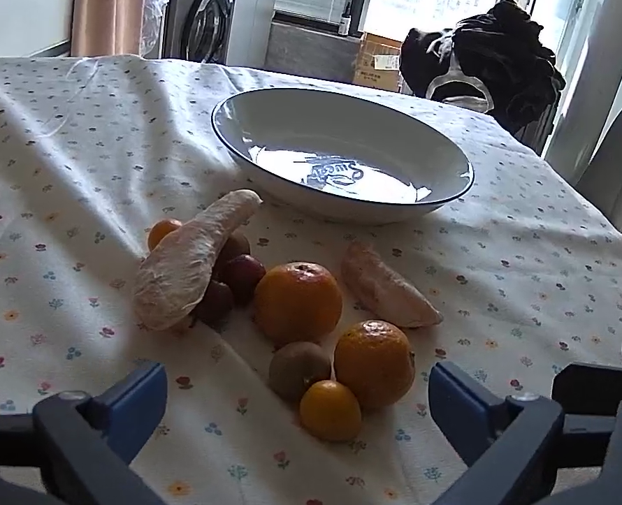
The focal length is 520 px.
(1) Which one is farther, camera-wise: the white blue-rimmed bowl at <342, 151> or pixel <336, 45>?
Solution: Pixel <336, 45> is deeper.
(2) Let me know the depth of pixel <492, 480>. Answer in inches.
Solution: Pixel <492, 480> sits about 2.7 in away.
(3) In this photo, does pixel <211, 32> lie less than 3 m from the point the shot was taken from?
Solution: Yes
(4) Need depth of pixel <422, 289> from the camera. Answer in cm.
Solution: It's about 31.5 cm away.
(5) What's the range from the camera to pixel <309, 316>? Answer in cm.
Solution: I'd say 24.2 cm.
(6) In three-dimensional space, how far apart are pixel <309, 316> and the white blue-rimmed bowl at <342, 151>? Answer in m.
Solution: 0.235 m or so.
